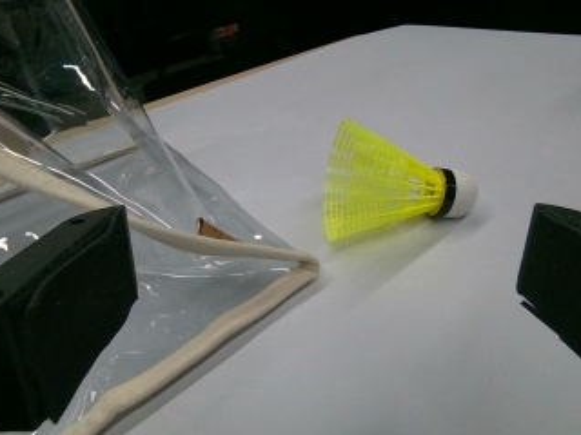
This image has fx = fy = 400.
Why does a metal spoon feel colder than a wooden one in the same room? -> Metal conducts heat away from your hand faster than wood does.
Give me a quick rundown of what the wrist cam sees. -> A shuttlecock lies on its side on a pale tabletop, next to a clear plastic bag with cream edging. Two dark gripper fingers show at the left and right edges, and the background is dark.
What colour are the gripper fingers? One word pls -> Black
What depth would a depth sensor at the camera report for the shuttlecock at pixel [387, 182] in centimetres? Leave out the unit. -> 20.3
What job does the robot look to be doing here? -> It looks like it's about to pick up the shuttlecock, possibly to put it in the clear bag.
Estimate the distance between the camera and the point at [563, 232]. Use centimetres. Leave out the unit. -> 7.7
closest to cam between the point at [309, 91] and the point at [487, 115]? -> point at [487, 115]
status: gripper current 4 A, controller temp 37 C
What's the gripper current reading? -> The gripper current is 4 A.
